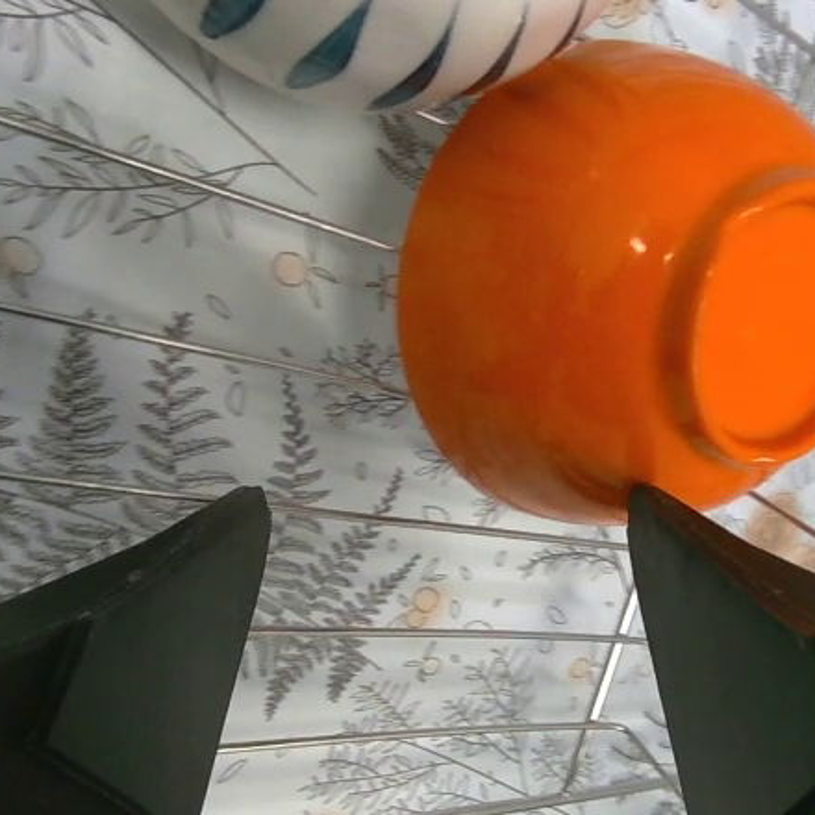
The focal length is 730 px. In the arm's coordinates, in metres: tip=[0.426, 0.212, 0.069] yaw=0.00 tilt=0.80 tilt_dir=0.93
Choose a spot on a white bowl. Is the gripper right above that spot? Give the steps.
White bowl: at (347, 30)
Going straight down, the gripper lands at: (347, 439)
Error right in the picture ≈ -0.021 m
Error up in the picture ≈ 0.085 m
Picture right, in the arm's axes = (cos(yaw), sin(yaw)) = (cos(0.00), sin(0.00)) = (1.000, 0.000)
Picture up, in the arm's axes = (-sin(yaw), cos(yaw)) = (0.000, 1.000)
Move = error right × picture right + error up × picture up = -0.021 × (1.000, 0.000) + 0.085 × (0.000, 1.000) = (-0.021, 0.085) m
Goal = tip + move = (0.426, 0.212) + (-0.021, 0.085) = (0.405, 0.297) m
Distance to move = √((-0.021)² + 0.085²) = 0.088 m
Lined up (within 0.02 m)? 0.088 ≥ 0.02, so no
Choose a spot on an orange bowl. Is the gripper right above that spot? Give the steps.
Orange bowl: at (643, 271)
Going straight down, the gripper lands at: (347, 439)
Error right in the picture ≈ 0.025 m
Error up in the picture ≈ 0.047 m
Picture right, in the arm's axes = (cos(yaw), sin(yaw)) = (cos(0.00), sin(0.00)) = (1.000, 0.000)
Picture up, in the arm's axes = (-sin(yaw), cos(yaw)) = (0.000, 1.000)
Move = error right × picture right + error up × picture up = 0.025 × (1.000, 0.000) + 0.047 × (0.000, 1.000) = (0.025, 0.047) m
Goal = tip + move = (0.426, 0.212) + (0.025, 0.047) = (0.451, 0.259) m
Distance to move = √(0.025² + 0.047²) = 0.053 m
Lined up (within 0.02 m)? 0.053 ≥ 0.02, so no
